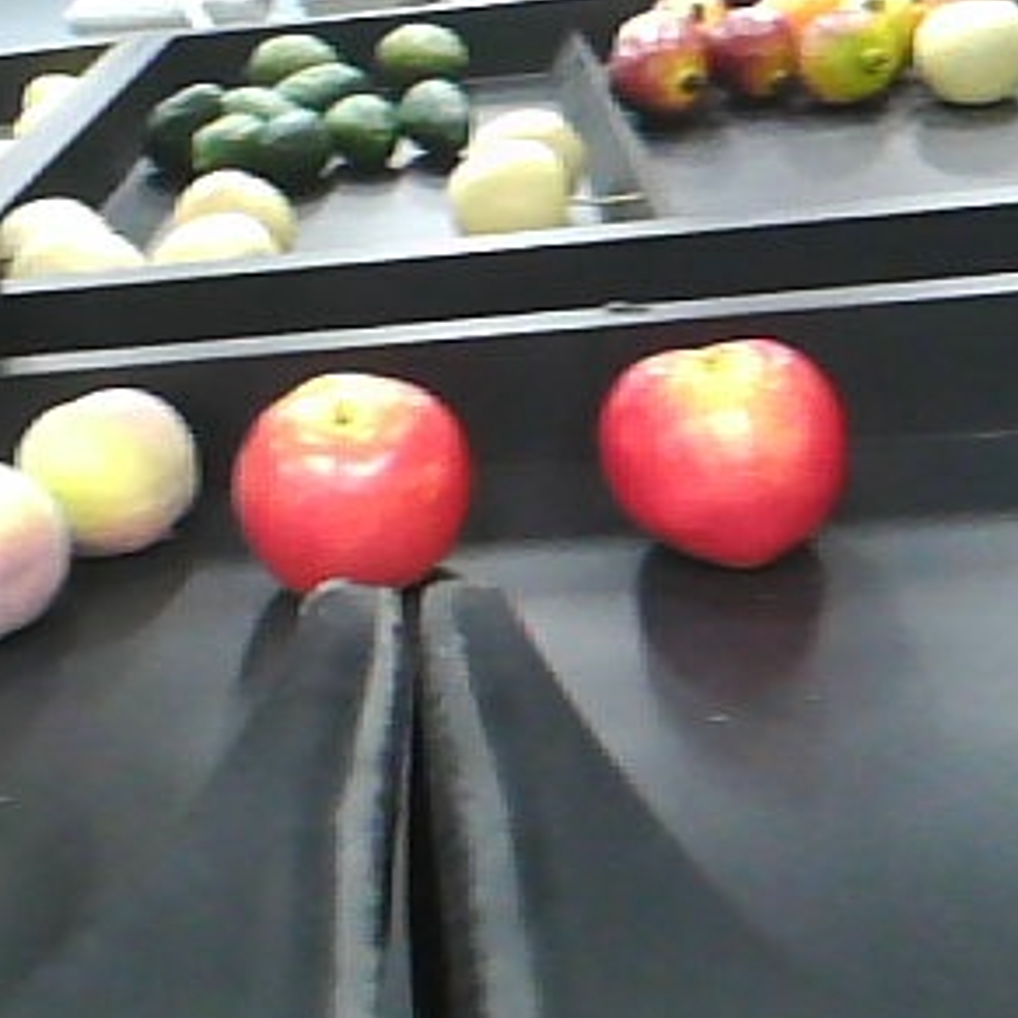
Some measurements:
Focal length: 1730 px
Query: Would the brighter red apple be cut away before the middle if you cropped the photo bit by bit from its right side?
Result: yes
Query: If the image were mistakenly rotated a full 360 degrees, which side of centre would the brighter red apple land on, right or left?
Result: right
